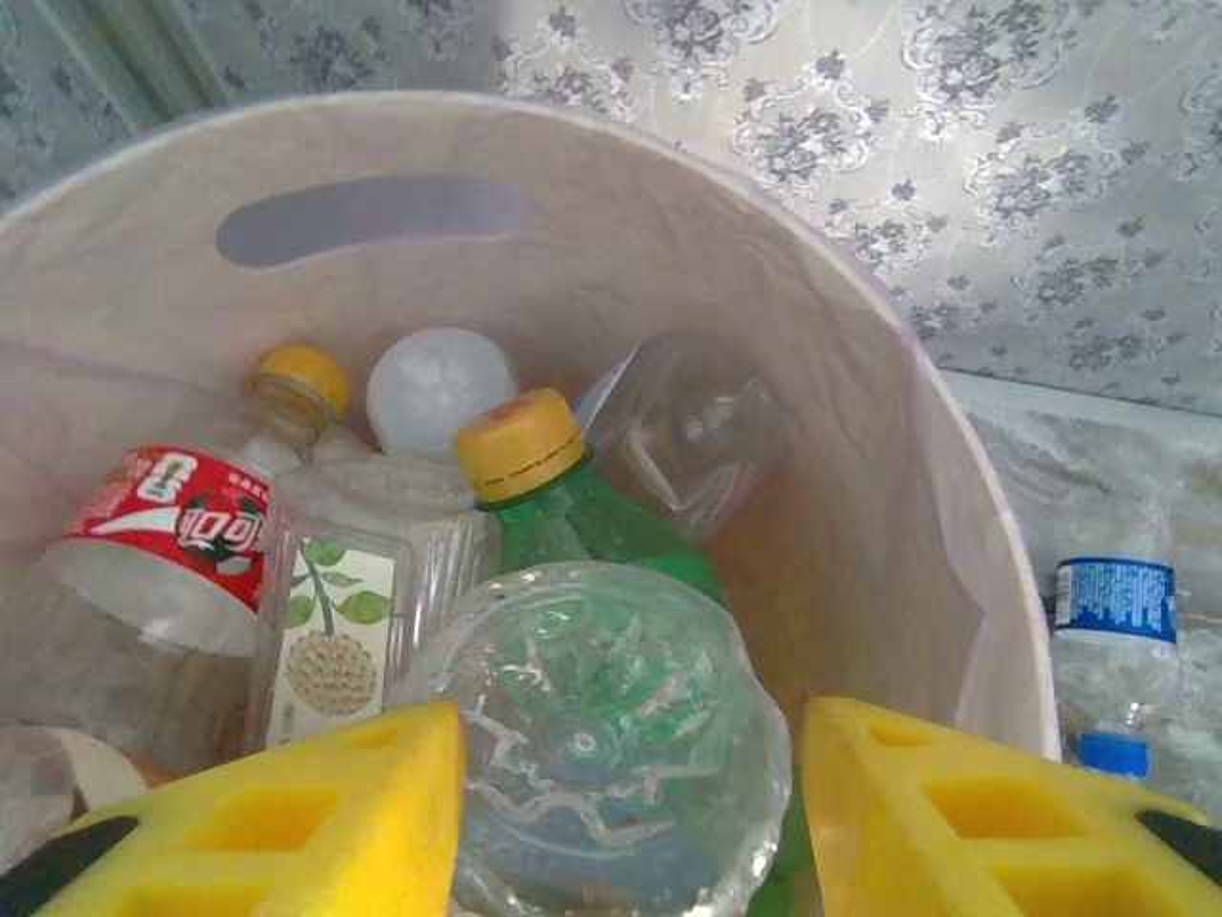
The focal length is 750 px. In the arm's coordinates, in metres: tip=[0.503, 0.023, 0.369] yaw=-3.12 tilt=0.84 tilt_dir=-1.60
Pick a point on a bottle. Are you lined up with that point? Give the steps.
Bottle: pixel (128, 629)
Spot straight below the gripper: (621, 747)
Offset right in the image: about -0.117 m
Offset up in the image: about 0.027 m
Image right, in the arm's axes = (cos(yaw), sin(yaw)) = (cos(-3.12), sin(-3.12)) = (-1.000, -0.022)
Image up, in the arm's axes = (-sin(yaw), cos(yaw)) = (0.022, -1.000)
Move = offset right * image right + offset up * image up = -0.117 * (-1.000, -0.022) + 0.027 * (0.022, -1.000) = (0.118, -0.024) m
New position = tip + move = (0.503, 0.023) + (0.118, -0.024) = (0.621, -0.001) m
Distance to move = sqrt(0.118^2 + (-0.024)^2) = 0.120 m
Lined up (within 0.02 m)? 0.120 >= 0.02, so no
